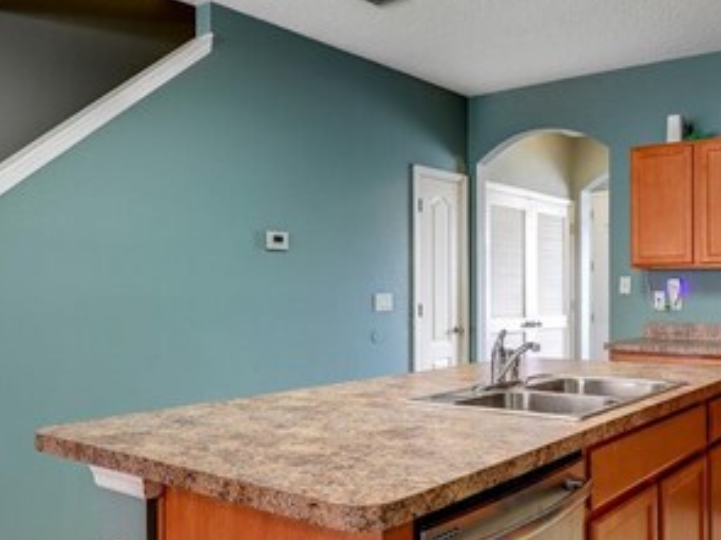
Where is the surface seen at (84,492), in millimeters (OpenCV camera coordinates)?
(-1266, 1052, 3547)

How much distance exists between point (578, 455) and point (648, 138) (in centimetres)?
365

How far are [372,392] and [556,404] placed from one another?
23.4 inches

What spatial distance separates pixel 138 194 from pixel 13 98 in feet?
3.78

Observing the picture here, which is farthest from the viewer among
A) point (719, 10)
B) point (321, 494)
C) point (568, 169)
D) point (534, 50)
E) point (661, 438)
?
point (568, 169)

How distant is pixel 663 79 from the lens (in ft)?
15.1

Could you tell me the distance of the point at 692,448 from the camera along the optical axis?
84.8 inches

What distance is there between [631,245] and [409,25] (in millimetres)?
2005

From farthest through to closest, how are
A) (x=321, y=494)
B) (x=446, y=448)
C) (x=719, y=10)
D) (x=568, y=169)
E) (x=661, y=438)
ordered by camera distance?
(x=568, y=169), (x=719, y=10), (x=661, y=438), (x=446, y=448), (x=321, y=494)

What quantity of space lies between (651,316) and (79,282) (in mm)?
3491

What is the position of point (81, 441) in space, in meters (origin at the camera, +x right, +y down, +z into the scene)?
(-0.58, 0.37, 1.62)

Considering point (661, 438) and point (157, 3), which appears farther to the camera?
point (157, 3)

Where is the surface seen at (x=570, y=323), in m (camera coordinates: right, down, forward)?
(2.22, 0.56, 7.16)

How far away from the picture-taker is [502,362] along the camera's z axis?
237cm

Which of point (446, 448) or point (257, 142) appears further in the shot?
point (257, 142)

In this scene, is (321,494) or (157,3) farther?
(157,3)

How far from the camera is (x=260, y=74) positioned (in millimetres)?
4264

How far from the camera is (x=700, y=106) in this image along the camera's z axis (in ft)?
14.5

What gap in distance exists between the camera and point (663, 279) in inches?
181

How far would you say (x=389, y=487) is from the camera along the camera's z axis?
117cm

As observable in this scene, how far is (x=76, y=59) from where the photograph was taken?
15.1 feet

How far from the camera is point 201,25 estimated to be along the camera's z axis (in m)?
4.08

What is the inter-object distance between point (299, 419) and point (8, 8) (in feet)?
11.7
